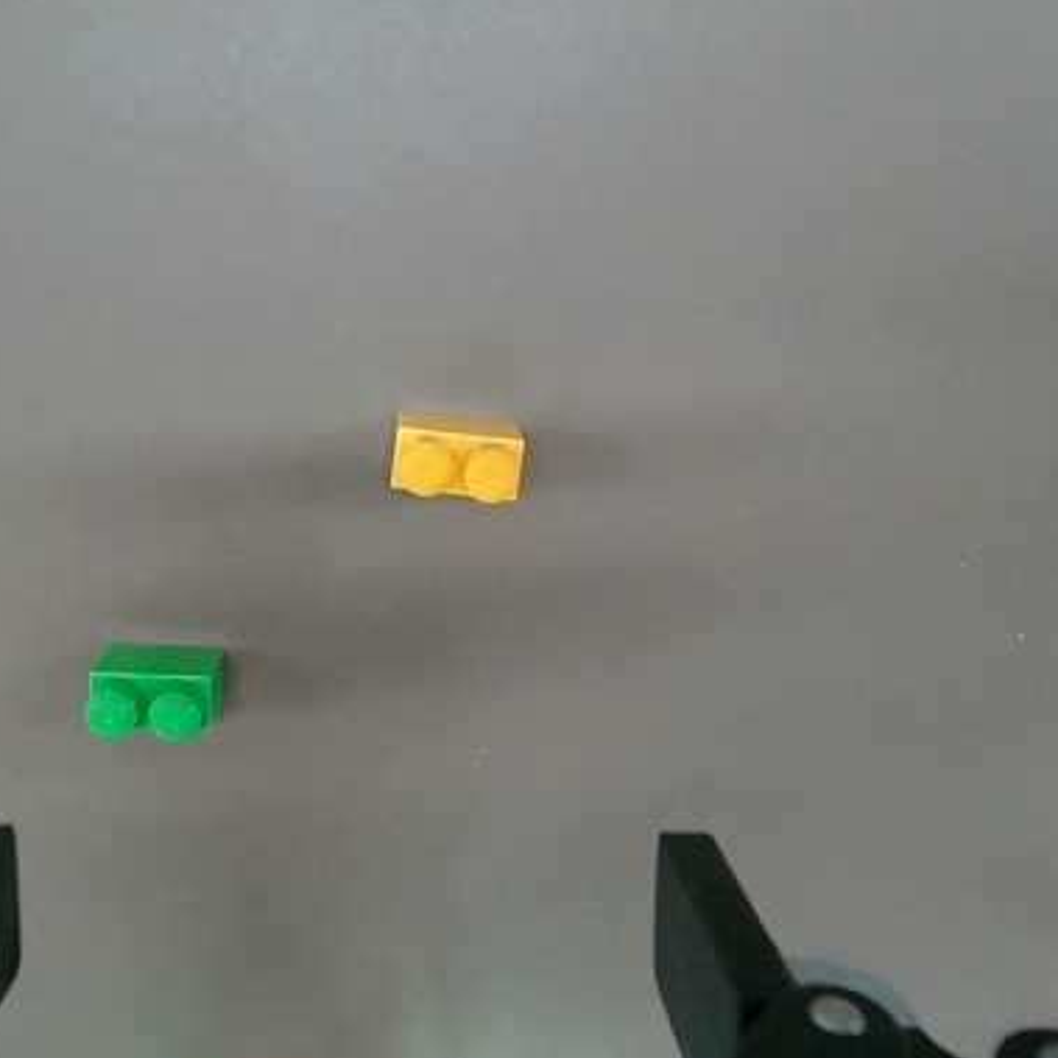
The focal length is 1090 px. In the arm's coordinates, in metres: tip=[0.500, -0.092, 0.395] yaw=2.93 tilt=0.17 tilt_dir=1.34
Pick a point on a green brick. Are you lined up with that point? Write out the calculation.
Green brick: at (152, 685)
Spot straight below the gripper: (391, 369)
Offset right in the image ≈ -0.125 m
Offset up in the image ≈ -0.152 m
Image right, in the arm's axes = (cos(yaw), sin(yaw)) = (cos(2.93), sin(2.93)) = (-0.978, 0.210)
Image up, in the arm's axes = (-sin(yaw), cos(yaw)) = (-0.210, -0.978)
Move = offset right × image right + offset up × image up = -0.125 × (-0.978, 0.210) + (-0.152) × (-0.210, -0.978) = (0.154, 0.122) m
New position = tip + move = (0.500, -0.092) + (0.154, 0.122) = (0.654, 0.030) m
Length of the move = √(0.154² + 0.122²) = 0.196 m
Lined up (within 0.02 m)? 0.196 ≥ 0.02, so no
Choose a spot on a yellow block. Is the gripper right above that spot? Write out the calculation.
Yellow block: at (467, 459)
Spot straight below the gripper: (391, 369)
Offset right in the image ≈ 0.035 m
Offset up in the image ≈ -0.036 m
Image right, in the arm's axes = (cos(yaw), sin(yaw)) = (cos(2.93), sin(2.93)) = (-0.978, 0.210)
Image up, in the arm's axes = (-sin(yaw), cos(yaw)) = (-0.210, -0.978)
Move = offset right × image right + offset up × image up = 0.035 × (-0.978, 0.210) + (-0.036) × (-0.210, -0.978) = (-0.027, 0.043) m
New position = tip + move = (0.500, -0.092) + (-0.027, 0.043) = (0.473, -0.049) m
Length of the move = √((-0.027)² + 0.043²) = 0.051 m
Lined up (within 0.02 m)? 0.051 ≥ 0.02, so no
